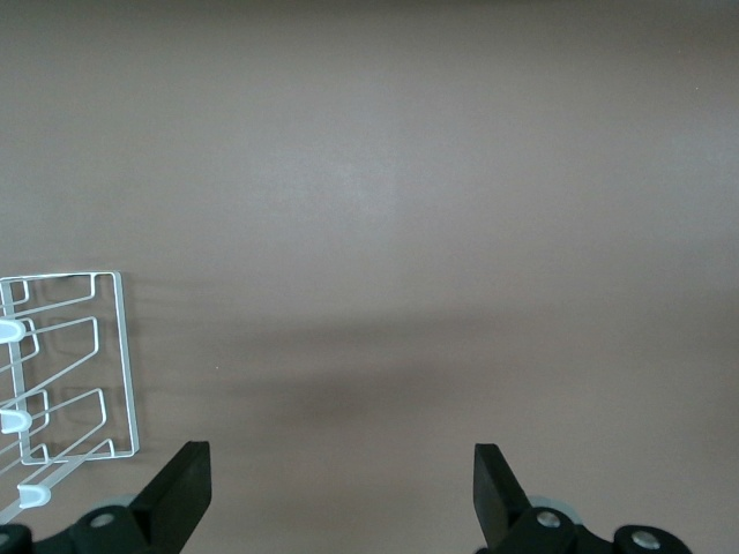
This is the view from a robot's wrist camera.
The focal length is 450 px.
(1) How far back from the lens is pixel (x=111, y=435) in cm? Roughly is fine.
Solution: 55 cm.
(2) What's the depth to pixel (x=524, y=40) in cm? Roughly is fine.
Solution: 52 cm.
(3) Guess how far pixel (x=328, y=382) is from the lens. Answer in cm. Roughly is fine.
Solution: 55 cm.
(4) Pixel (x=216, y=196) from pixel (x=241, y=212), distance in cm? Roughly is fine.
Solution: 3 cm.
